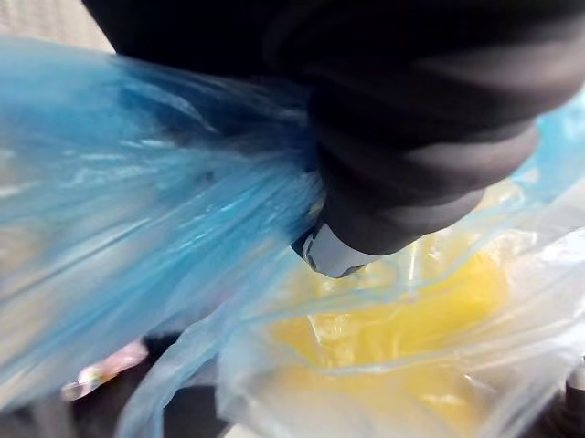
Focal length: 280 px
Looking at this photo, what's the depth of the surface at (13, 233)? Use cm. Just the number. 8.9
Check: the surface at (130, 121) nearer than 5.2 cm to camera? no
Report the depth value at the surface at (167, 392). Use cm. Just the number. 15.8
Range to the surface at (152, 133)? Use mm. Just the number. 87
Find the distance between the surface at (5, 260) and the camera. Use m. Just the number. 0.086
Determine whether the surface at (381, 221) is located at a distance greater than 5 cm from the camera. yes
